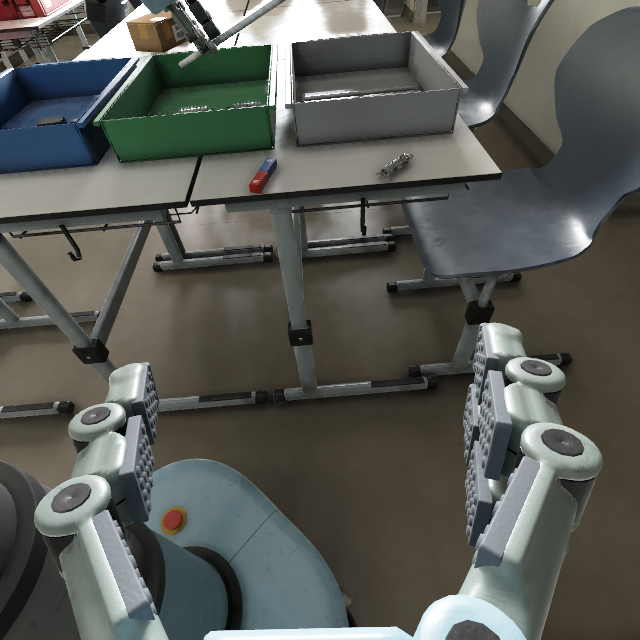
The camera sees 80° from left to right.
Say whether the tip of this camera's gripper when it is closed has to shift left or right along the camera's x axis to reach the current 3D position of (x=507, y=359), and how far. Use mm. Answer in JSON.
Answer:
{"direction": "right", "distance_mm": 58}

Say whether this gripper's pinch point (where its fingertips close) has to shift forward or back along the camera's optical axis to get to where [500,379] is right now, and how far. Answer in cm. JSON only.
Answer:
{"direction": "back", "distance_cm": 4.1}

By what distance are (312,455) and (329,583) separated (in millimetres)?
407

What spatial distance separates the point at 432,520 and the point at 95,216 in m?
0.951

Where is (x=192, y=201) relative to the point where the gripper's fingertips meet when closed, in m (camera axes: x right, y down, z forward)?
(-0.201, -0.211, 0.461)

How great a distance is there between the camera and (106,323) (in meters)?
0.969

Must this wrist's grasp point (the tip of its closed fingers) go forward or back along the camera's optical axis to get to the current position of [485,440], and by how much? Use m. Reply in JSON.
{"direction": "back", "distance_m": 0.046}

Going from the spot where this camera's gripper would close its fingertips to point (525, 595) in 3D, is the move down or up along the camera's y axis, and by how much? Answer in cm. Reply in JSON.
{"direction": "down", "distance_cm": 2.0}

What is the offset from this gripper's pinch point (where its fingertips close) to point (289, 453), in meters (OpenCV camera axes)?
(-0.080, 0.340, 0.886)

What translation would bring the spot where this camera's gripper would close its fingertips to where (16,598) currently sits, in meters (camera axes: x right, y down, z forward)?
(-0.178, 0.144, 0.082)

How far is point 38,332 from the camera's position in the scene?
1380 millimetres

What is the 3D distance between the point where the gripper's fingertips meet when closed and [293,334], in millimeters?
741

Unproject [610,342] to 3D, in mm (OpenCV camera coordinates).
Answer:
(919, 71, 1199)

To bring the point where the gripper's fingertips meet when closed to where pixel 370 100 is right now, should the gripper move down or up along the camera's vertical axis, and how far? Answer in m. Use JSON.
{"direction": "up", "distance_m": 0.397}

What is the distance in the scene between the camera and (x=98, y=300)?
1.471 metres

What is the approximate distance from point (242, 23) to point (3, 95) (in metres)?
0.659

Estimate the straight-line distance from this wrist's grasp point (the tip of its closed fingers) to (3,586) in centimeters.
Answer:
24.5

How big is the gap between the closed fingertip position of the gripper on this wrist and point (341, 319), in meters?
1.189

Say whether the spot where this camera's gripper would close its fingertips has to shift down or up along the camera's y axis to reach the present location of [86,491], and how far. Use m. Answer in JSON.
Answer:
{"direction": "down", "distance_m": 0.017}

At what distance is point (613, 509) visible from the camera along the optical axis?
2.932 feet
